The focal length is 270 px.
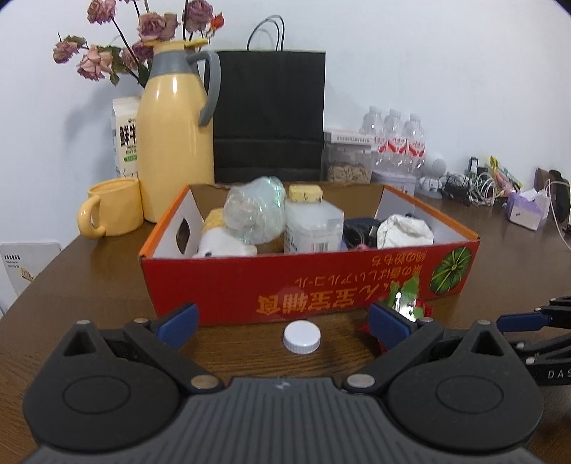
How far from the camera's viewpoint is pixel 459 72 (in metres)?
0.59

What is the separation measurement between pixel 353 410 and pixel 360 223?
33.8cm

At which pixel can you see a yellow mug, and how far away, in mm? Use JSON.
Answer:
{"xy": [111, 212], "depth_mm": 360}

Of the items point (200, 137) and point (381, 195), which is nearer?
point (200, 137)

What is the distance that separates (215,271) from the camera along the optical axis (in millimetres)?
189

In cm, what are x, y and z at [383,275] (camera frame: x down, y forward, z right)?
(3.2, 22.2, 8.8)

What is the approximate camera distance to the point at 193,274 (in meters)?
0.19

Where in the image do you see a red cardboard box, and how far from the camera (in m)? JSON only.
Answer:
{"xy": [250, 286], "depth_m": 0.201}

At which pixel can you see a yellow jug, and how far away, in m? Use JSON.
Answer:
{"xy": [175, 143], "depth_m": 0.376}

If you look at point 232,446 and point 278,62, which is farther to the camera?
point 278,62

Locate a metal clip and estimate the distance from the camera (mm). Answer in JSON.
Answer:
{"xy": [410, 307], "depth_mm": 191}

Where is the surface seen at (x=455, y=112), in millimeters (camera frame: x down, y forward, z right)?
(-399, 649, 546)

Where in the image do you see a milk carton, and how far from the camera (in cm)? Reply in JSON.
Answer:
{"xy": [125, 139], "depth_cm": 42.7}

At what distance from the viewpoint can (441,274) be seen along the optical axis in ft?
0.78

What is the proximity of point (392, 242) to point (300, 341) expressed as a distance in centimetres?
15.0

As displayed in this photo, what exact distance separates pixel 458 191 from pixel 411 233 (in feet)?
1.80

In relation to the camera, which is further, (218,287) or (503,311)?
(503,311)

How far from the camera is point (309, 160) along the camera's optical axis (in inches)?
21.91

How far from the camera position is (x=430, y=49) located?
1.827 feet

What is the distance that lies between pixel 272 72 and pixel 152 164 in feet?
1.02

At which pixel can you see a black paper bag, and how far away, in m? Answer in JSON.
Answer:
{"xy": [269, 114], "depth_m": 0.515}

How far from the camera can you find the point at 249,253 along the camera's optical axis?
0.25m

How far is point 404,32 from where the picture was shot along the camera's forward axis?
21.00 inches
